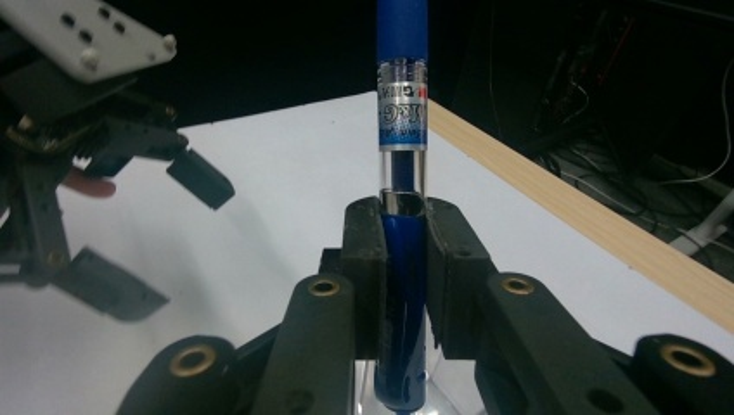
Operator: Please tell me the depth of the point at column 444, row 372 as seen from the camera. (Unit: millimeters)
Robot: 231 millimeters, roughly.
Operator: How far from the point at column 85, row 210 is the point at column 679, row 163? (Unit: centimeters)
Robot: It's about 179.9 centimeters.
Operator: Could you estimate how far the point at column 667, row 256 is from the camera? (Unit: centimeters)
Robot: Somewhere near 36.2 centimeters.
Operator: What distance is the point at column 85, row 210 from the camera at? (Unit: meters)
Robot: I'd say 0.333 meters.
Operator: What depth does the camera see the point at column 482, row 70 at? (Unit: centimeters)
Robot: Depth: 135.2 centimeters.
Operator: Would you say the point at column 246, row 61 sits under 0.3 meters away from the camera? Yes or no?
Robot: no
